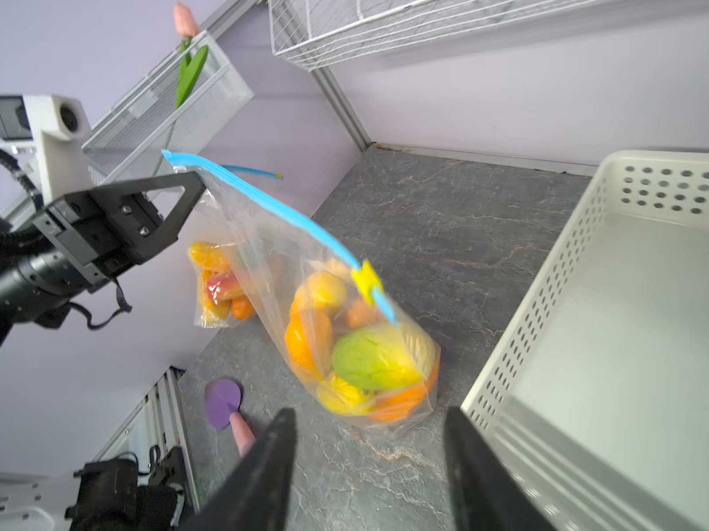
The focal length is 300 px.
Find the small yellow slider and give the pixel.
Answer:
(365, 279)

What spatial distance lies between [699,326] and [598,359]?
8.4 cm

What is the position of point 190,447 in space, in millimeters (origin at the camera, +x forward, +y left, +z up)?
(556, 295, -306)

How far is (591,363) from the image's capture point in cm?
29.4

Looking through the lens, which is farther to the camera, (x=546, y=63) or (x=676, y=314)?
(x=546, y=63)

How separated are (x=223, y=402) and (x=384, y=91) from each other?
64.6 centimetres

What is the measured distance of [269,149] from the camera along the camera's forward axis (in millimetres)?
691

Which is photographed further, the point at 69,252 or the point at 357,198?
the point at 357,198

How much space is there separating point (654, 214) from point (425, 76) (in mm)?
378

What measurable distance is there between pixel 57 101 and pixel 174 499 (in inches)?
11.76

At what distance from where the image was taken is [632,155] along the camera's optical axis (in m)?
0.292

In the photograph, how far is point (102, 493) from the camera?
414mm

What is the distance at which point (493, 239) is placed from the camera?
43.1cm

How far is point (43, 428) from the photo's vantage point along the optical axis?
63.5 cm

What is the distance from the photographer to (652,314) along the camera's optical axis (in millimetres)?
283

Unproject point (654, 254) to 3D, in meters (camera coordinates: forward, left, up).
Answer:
(0.306, -0.322, 0.011)

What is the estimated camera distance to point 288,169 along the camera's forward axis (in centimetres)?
72.9

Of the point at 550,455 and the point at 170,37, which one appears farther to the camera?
the point at 170,37
